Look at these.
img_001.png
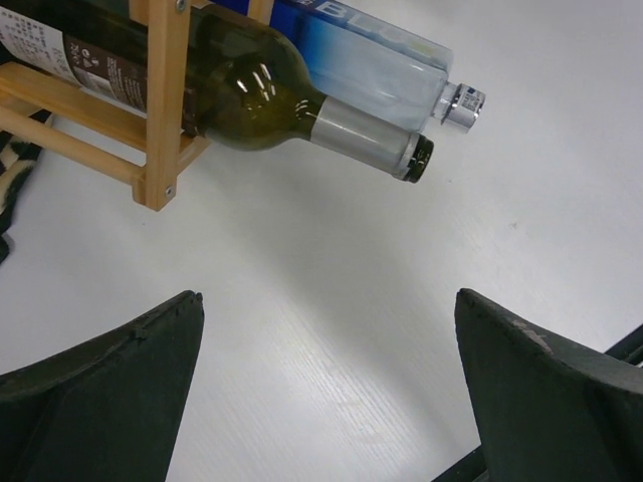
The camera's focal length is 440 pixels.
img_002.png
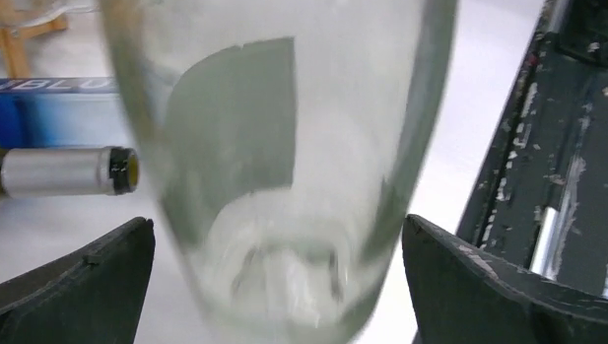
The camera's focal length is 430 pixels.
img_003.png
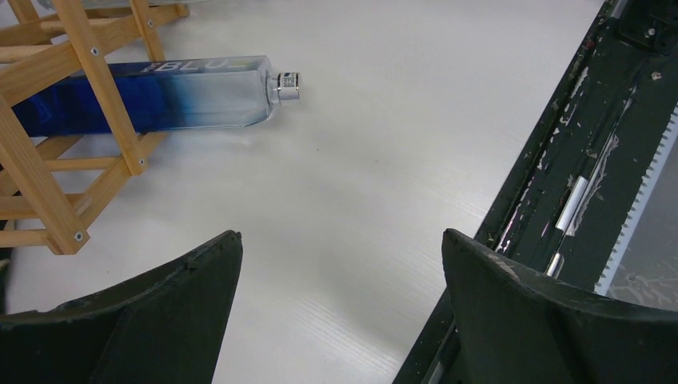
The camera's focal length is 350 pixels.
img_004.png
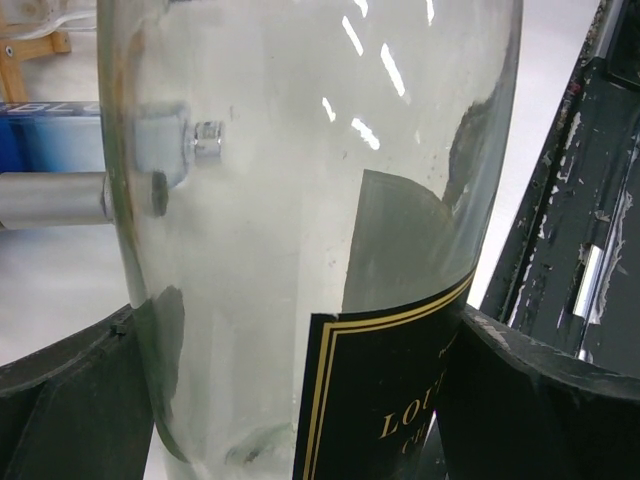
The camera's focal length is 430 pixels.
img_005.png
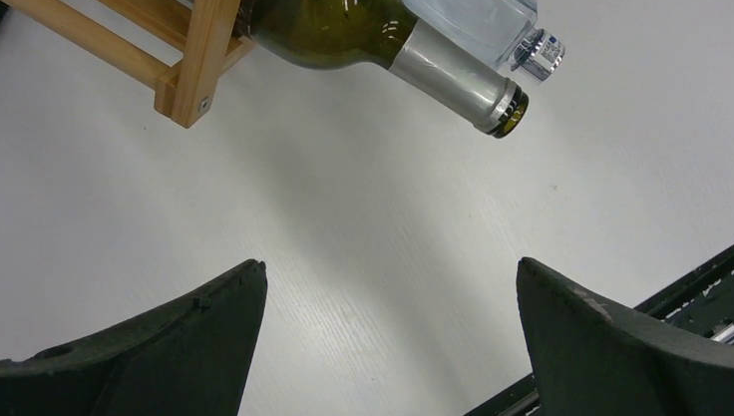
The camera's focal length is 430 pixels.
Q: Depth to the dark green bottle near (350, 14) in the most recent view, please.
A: 19.2 centimeters
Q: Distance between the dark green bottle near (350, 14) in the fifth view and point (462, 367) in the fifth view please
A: 31.1 centimeters
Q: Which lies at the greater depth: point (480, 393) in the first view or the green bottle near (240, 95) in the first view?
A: The green bottle near (240, 95) in the first view
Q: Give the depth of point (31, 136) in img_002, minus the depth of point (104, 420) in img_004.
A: 23.4 centimeters
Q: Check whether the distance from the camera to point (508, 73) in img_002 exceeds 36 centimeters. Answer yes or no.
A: Yes
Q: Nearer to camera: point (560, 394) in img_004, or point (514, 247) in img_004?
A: Point (560, 394) in img_004
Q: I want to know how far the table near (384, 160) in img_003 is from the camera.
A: 41.8 centimeters
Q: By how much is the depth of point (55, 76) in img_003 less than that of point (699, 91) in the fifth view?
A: 12.6 centimeters
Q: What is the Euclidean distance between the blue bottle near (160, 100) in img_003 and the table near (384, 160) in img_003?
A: 25.0 centimeters
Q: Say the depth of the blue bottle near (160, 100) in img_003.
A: 34.5 centimeters
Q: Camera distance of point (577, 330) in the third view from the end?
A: 6.3 centimeters
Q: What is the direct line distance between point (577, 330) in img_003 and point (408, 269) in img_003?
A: 34.1 centimeters
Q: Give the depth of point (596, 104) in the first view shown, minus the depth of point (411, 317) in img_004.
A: 31.6 centimeters
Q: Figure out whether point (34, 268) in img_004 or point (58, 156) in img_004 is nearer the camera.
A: Point (58, 156) in img_004
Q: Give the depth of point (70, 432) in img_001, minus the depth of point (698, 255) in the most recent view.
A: -32.6 centimeters
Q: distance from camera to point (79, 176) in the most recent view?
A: 34.1 centimeters
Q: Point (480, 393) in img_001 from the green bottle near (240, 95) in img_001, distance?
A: 19.3 centimeters
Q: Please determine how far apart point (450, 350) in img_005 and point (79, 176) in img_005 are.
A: 33.2 centimeters
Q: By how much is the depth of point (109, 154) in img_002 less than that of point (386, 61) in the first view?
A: 8.5 centimeters
